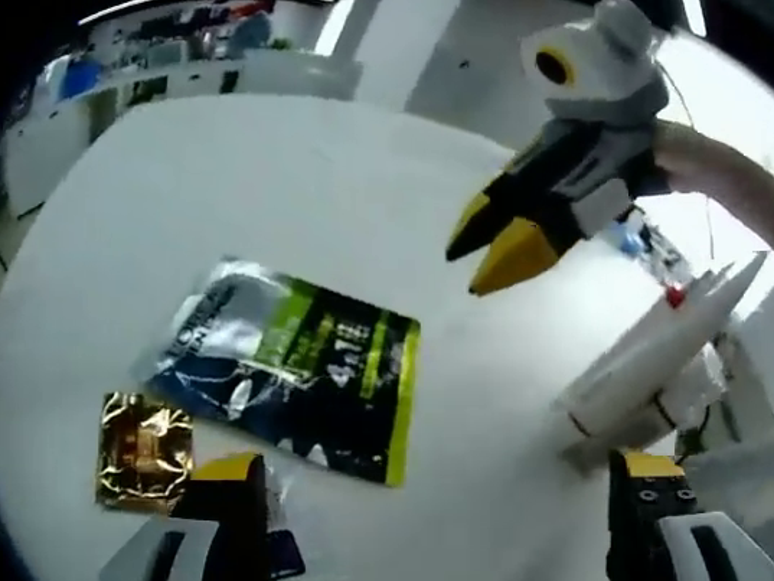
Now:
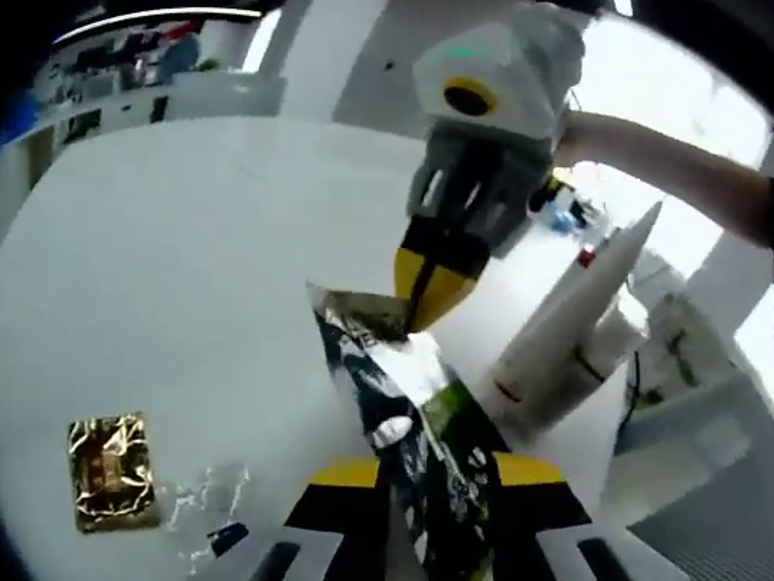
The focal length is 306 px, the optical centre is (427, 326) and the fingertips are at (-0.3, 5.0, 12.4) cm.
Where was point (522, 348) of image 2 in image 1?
[602, 383]
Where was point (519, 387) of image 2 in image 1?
[593, 422]
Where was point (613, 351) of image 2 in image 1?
[690, 400]
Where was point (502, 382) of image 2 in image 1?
[577, 416]
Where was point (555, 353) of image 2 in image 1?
[636, 395]
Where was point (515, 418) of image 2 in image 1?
[580, 453]
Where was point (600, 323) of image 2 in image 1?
[685, 371]
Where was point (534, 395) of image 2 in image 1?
[604, 433]
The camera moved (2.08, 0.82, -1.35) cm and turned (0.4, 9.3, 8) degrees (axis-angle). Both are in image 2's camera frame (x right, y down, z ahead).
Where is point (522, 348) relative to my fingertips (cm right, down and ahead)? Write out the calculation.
Same point in image 1: (602, 383)
Lens distortion: too large to triangulate
Depth by eye ≈ 18.5 cm
Right of the camera ≈ 6.0 cm
Down from the camera ≈ 1.4 cm
Offset = (right, down, depth) − fingertips = (6.0, 1.4, 18.5) − (-0.3, 5.0, 12.4) = (6.3, -3.6, 6.1) cm
Would closing now pinch that exact spot? no
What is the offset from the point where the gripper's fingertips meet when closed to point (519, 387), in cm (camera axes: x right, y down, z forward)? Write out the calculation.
Same point in image 1: (593, 422)
Lens distortion: too large to triangulate
Depth by eye ≈ 18.7 cm
Right of the camera ≈ 5.9 cm
Down from the camera ≈ 3.9 cm
Offset = (right, down, depth) − fingertips = (5.9, 3.9, 18.7) − (-0.3, 5.0, 12.4) = (6.2, -1.1, 6.3) cm
Would closing now pinch that exact spot? no
